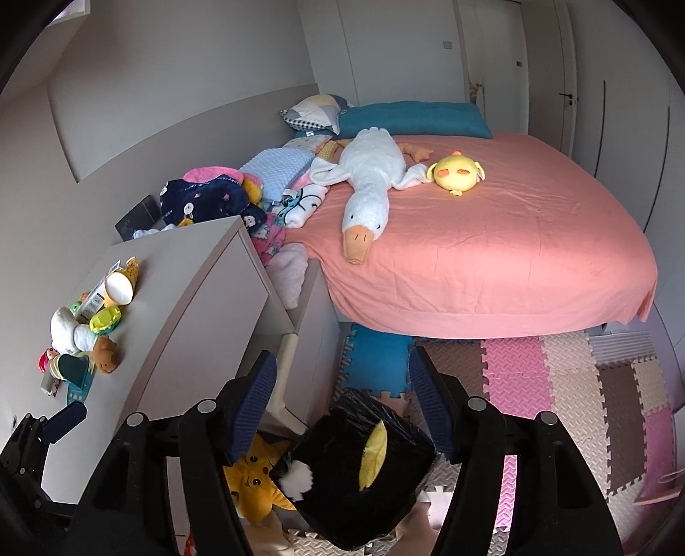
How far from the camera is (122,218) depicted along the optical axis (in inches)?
21.43

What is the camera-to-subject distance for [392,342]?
103.6 centimetres

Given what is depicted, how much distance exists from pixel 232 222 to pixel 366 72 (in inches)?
105.19

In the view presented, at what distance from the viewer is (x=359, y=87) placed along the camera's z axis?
2.144 metres

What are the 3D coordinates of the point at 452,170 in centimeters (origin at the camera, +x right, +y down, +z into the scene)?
(40.8, -43.6, 85.0)

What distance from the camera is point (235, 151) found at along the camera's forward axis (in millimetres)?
1066

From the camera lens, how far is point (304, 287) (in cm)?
73.6

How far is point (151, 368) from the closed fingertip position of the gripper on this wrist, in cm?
23.7

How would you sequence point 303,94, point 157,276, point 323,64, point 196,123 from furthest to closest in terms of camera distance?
point 323,64
point 303,94
point 196,123
point 157,276

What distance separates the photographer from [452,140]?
1.390 meters

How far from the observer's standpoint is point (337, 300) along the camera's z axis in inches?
35.36

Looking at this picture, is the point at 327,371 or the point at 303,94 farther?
the point at 303,94

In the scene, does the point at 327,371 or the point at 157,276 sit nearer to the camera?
the point at 157,276

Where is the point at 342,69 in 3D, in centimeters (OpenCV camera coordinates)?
(-0.4, -222.9, 200.3)

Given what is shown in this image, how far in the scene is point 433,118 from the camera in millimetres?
1427

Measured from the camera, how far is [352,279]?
2.673 ft

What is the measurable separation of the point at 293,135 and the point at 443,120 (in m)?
1.065

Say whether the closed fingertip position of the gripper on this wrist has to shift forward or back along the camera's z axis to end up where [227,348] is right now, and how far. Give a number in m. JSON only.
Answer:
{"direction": "forward", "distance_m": 0.242}

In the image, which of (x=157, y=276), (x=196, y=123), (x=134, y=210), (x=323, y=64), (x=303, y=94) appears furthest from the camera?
(x=323, y=64)

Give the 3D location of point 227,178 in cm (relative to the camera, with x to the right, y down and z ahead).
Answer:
(-31.3, -29.8, 62.6)

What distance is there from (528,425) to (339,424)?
2.444 feet

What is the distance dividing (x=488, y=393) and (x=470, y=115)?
173.4 cm

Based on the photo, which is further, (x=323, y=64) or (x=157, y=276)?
(x=323, y=64)

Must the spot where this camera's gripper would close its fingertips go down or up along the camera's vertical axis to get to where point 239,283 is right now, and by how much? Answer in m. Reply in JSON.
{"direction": "up", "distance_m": 0.042}

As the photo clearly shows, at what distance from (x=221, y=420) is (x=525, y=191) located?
1.189 metres

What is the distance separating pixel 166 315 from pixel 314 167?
0.892m

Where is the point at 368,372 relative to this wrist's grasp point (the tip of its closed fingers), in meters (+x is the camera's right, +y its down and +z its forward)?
(0.098, 0.288, 0.832)
